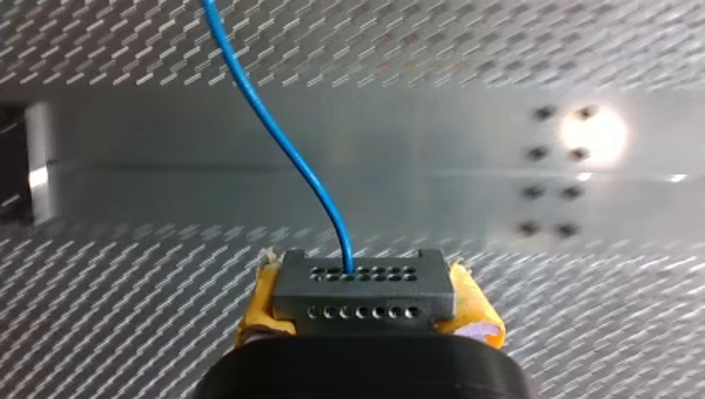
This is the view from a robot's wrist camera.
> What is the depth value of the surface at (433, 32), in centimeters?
38.2 centimetres
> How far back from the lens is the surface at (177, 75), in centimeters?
40.5 centimetres
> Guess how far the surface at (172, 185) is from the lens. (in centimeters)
42.4 centimetres
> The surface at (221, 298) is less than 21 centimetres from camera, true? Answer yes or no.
No
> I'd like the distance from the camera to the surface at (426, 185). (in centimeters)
40.7 centimetres
